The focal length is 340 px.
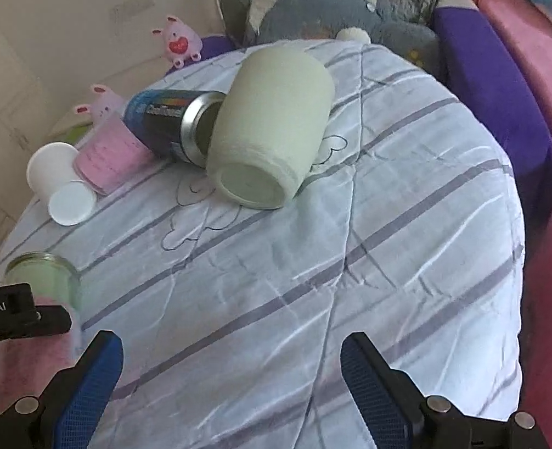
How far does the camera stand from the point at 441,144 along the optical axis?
21.6 centimetres

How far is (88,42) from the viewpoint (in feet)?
4.454

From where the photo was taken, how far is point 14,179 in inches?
60.18

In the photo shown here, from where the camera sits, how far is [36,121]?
5.338ft

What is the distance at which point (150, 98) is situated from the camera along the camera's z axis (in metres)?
0.283

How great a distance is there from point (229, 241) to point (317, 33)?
734 mm

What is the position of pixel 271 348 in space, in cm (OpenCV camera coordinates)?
(-0.1, 6.4, 16.9)

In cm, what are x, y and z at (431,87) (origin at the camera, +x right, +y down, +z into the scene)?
(14.1, -12.3, 26.3)

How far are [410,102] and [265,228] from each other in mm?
162

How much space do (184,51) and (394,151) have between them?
845mm

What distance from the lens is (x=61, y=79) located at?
1.599m

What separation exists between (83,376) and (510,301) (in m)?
0.202

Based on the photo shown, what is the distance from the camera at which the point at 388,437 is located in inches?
2.97

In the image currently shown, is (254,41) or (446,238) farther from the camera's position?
(254,41)

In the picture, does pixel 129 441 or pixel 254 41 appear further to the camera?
pixel 254 41

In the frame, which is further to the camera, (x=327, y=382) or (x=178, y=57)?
(x=178, y=57)

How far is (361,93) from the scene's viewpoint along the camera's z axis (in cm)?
28.1

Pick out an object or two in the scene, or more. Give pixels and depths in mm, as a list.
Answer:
- grey plush toy (325, 10): 721 mm
- striped quilt (292, 284): 189 mm
